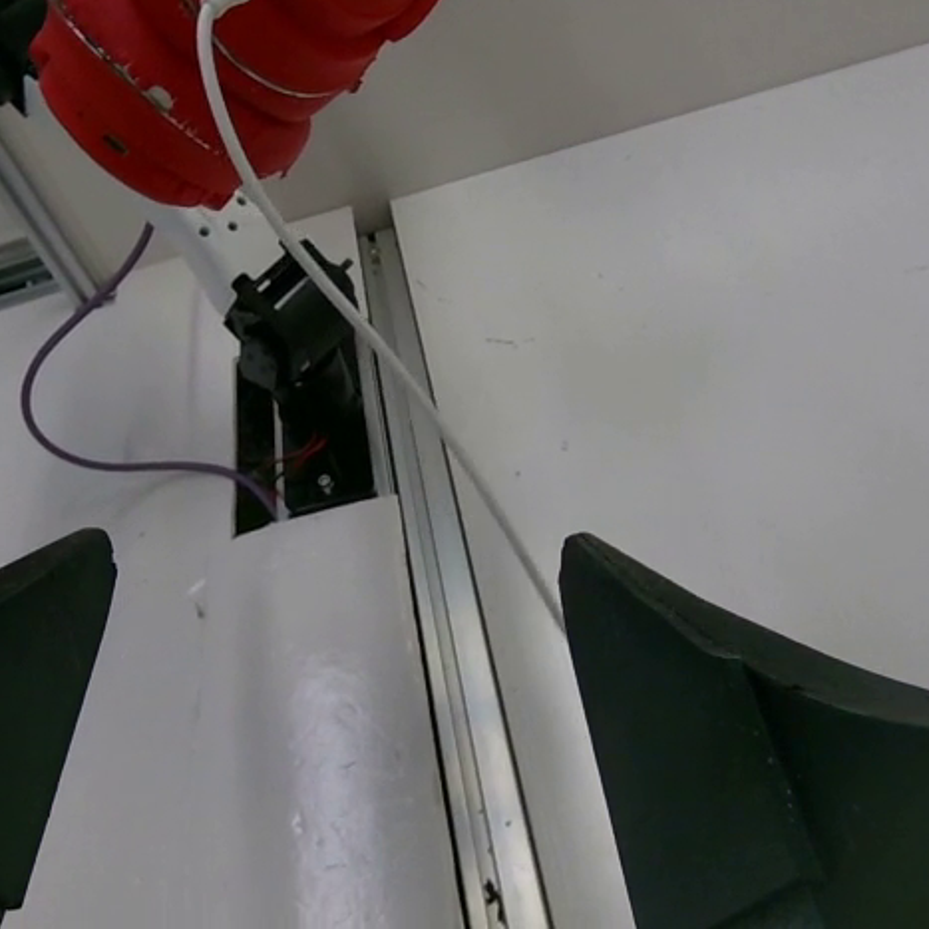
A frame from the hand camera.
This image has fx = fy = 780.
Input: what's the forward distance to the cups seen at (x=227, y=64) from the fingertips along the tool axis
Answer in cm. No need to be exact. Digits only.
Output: 12
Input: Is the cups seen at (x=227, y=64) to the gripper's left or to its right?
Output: left
